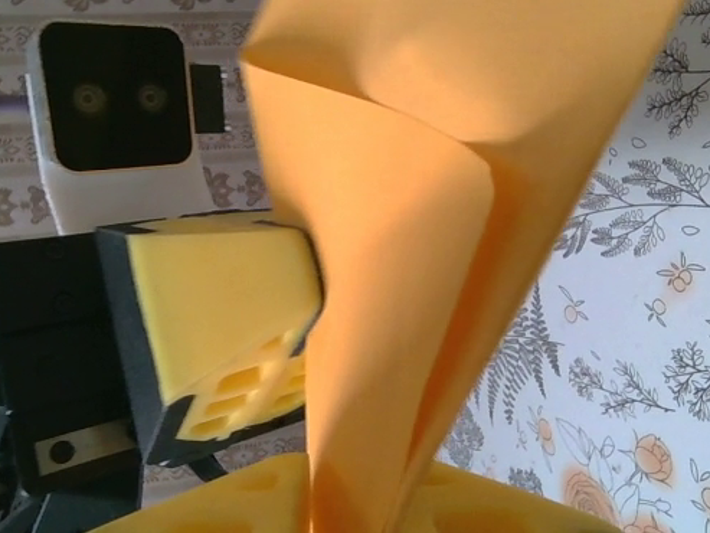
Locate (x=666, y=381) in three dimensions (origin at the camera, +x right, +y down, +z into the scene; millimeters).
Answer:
(109, 40, 200)

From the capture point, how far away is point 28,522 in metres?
0.228

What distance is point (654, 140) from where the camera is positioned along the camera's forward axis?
0.193 meters

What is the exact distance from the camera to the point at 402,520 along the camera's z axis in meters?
0.068

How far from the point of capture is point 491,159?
6.7 cm

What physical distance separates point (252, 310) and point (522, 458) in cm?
25.1

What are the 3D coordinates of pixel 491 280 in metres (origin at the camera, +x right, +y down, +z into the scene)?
(0.016, 0.002, 0.067)

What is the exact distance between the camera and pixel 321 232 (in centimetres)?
9.8

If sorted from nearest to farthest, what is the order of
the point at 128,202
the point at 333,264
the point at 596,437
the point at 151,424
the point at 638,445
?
the point at 333,264
the point at 151,424
the point at 128,202
the point at 638,445
the point at 596,437

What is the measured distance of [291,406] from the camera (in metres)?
0.145

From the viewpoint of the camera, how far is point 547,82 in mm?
63

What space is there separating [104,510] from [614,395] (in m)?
0.215

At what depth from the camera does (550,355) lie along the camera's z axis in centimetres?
26.9

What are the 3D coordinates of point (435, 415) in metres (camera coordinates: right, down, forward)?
(0.010, 0.019, 0.071)

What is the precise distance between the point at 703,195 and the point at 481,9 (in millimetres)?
142

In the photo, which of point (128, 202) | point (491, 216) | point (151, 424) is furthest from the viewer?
point (128, 202)

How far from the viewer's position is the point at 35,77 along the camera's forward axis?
0.502 feet

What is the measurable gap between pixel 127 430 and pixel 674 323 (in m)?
0.178

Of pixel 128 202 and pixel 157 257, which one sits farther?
pixel 128 202

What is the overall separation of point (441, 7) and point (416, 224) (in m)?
0.028

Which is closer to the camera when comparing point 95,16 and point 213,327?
point 213,327

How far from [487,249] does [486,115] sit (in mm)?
16
